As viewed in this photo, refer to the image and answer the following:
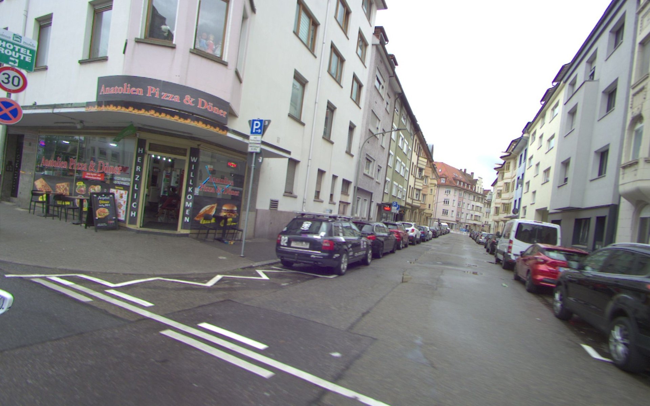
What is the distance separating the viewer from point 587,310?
5815mm

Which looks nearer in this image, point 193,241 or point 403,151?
point 193,241

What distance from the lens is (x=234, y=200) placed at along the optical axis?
37.7 ft

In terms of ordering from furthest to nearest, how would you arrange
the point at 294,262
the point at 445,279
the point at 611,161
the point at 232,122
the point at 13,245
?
the point at 611,161 → the point at 232,122 → the point at 445,279 → the point at 294,262 → the point at 13,245

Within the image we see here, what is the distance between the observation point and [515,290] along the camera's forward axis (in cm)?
992

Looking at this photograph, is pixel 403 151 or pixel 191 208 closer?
pixel 191 208

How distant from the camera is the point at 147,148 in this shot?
9.54m

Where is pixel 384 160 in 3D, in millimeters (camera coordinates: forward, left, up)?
(31491, -5502, 4639)

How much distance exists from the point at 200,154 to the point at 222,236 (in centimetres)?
284

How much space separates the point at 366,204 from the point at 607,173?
15361mm

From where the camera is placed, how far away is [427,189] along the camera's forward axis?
198ft

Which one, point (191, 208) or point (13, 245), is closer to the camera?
point (13, 245)

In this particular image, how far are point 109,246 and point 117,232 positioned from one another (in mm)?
1702

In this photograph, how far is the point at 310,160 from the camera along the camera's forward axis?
53.9 feet

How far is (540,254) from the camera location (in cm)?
995

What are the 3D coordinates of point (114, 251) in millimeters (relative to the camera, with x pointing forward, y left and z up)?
(7473, 4751, -845)

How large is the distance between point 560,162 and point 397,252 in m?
14.7

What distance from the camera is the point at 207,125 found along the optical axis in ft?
27.7

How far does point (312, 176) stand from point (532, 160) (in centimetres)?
3271

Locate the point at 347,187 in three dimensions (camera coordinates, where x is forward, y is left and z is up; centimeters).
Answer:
(2327, -146, 165)

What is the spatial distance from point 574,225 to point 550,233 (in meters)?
8.34

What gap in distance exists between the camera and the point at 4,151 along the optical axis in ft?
44.1

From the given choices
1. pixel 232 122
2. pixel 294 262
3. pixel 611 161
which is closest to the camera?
pixel 294 262
